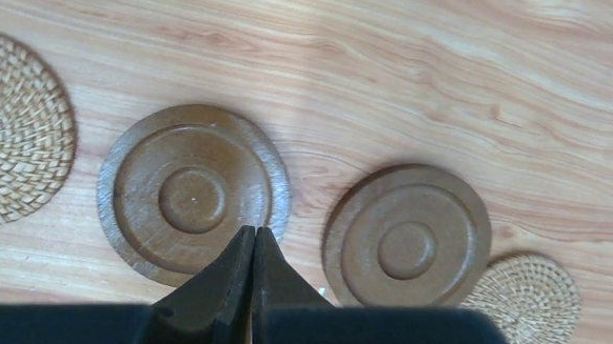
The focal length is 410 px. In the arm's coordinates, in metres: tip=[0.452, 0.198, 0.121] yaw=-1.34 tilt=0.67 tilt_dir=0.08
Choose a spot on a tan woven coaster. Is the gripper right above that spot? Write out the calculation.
Tan woven coaster: at (5, 114)
Going straight down, the gripper lands at: (242, 185)
Offset right in the picture: about -0.126 m
Offset up in the picture: about 0.041 m
Picture right, in the arm's axes = (cos(yaw), sin(yaw)) = (cos(-1.34), sin(-1.34)) = (0.229, -0.973)
Picture up, in the arm's axes = (-sin(yaw), cos(yaw)) = (0.973, 0.229)
Move = offset right * picture right + offset up * picture up = -0.126 * (0.229, -0.973) + 0.041 * (0.973, 0.229) = (0.011, 0.132) m
New position = tip + move = (0.452, 0.198) + (0.011, 0.132) = (0.463, 0.330) m
Distance to move = sqrt(0.011^2 + 0.132^2) = 0.132 m
Lined up (within 0.02 m)? 0.132 >= 0.02, so no
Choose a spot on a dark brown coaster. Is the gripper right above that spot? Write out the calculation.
Dark brown coaster: at (408, 240)
Going straight down, the gripper lands at: (242, 185)
Offset right in the picture: about 0.104 m
Offset up in the picture: about -0.038 m
Picture right, in the arm's axes = (cos(yaw), sin(yaw)) = (cos(-1.34), sin(-1.34)) = (0.229, -0.973)
Picture up, in the arm's axes = (-sin(yaw), cos(yaw)) = (0.973, 0.229)
Move = offset right * picture right + offset up * picture up = 0.104 * (0.229, -0.973) + (-0.038) * (0.973, 0.229) = (-0.013, -0.110) m
New position = tip + move = (0.452, 0.198) + (-0.013, -0.110) = (0.439, 0.088) m
Distance to move = sqrt((-0.013)^2 + (-0.110)^2) = 0.111 m
Lined up (within 0.02 m)? 0.111 >= 0.02, so no
